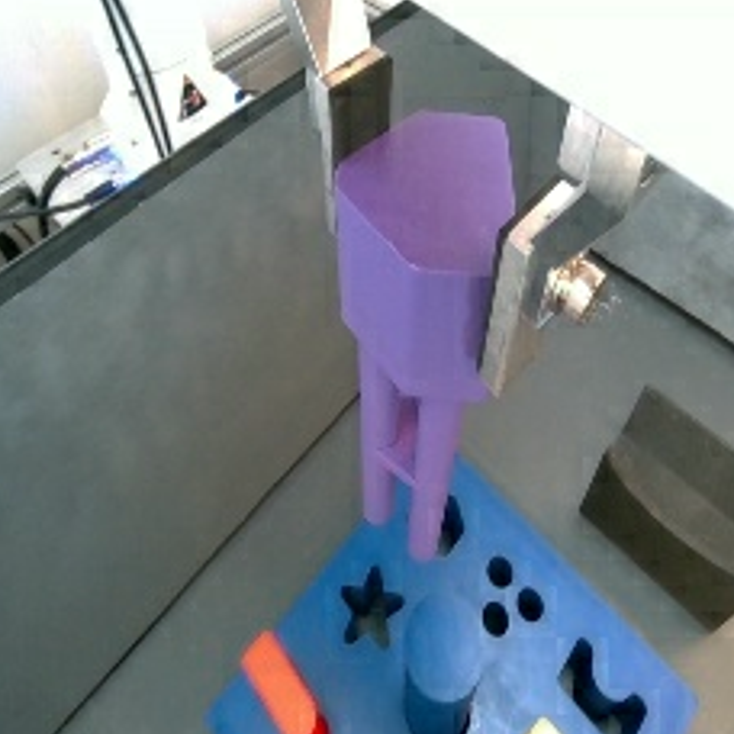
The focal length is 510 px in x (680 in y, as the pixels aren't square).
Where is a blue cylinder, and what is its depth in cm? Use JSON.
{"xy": [442, 651], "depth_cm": 24.6}
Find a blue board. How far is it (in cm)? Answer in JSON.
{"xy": [358, 684], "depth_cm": 33.3}
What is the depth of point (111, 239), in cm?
37.6
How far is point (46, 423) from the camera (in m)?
0.356
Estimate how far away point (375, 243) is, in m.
0.137
